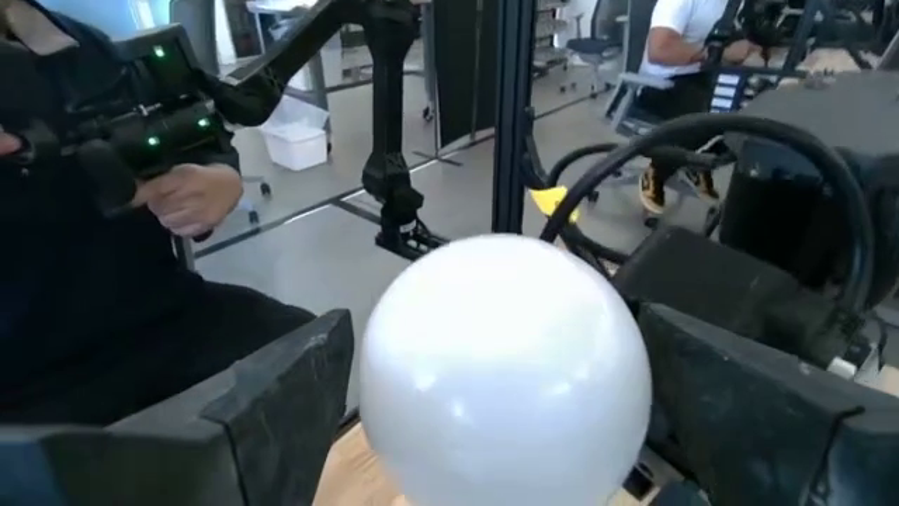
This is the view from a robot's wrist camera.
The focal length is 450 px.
What's the straight-line gap from fingertip to the bulb? -> around 0.028 m
